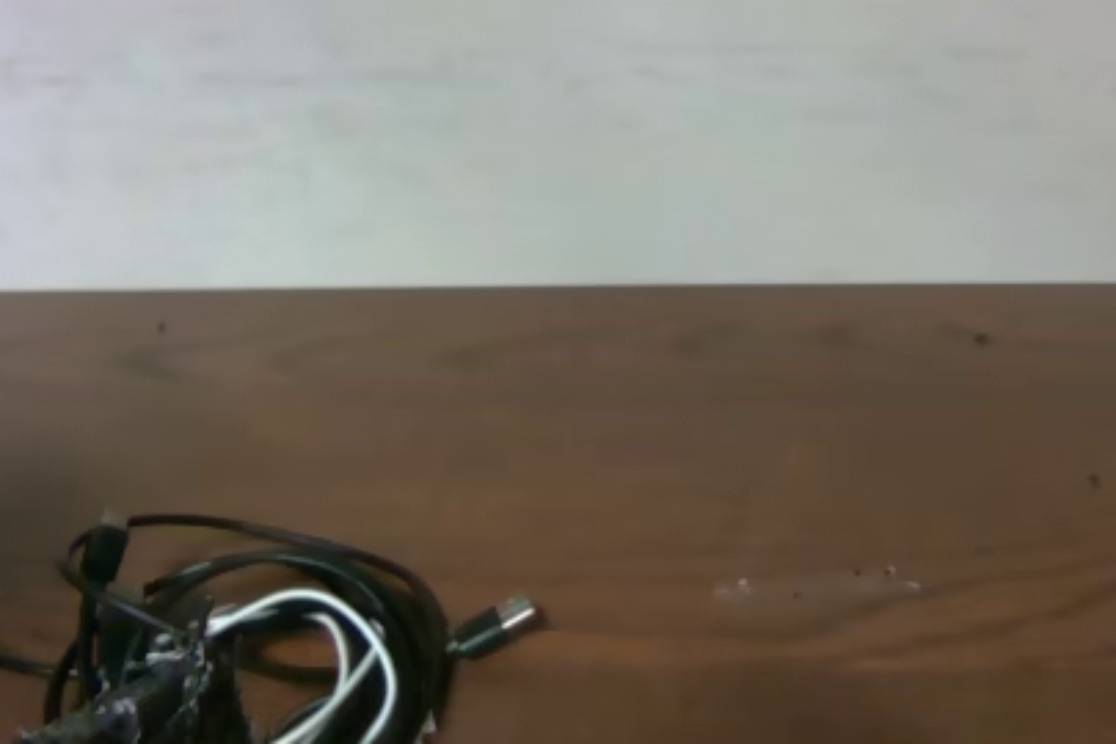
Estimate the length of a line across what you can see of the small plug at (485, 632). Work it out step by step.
Actual span ≈ 3.3 cm
Edges: (453, 652), (533, 604)
Apparent span = √((533 - 453)² + (652 - 604)²) = 93 px
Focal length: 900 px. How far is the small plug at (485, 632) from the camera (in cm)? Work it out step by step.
Distance = focal length × actual span / apparent span = 900 × 3.3 / 93 = 31.9 cm
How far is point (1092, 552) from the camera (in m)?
0.368
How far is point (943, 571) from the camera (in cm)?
36.2
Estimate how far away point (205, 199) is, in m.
0.580
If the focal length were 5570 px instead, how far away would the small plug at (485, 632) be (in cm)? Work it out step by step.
Distance = focal length × actual span / apparent span = 5570 × 3.3 / 93 = 197.6 cm
